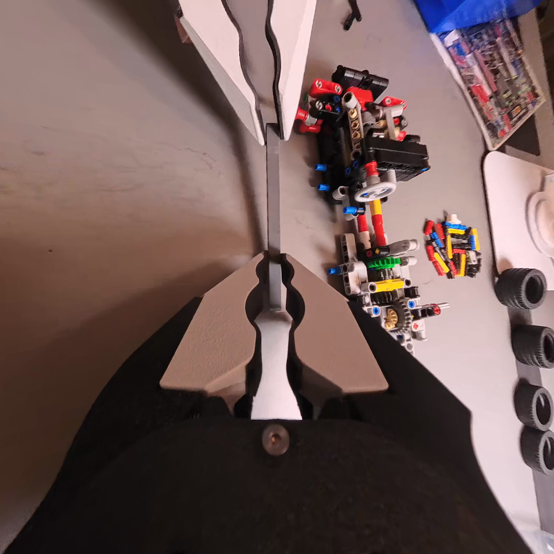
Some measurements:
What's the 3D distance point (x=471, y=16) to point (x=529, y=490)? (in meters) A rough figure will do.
About 0.52 m, straight-line.
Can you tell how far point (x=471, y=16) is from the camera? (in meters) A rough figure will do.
Looks like 0.26 m.
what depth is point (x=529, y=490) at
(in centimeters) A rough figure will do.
Depth: 24 cm.
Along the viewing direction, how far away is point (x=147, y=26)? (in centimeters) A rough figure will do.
Close to 15 cm.
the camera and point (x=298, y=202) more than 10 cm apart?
Yes.
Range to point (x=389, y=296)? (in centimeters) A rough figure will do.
I'd estimate 17 cm.
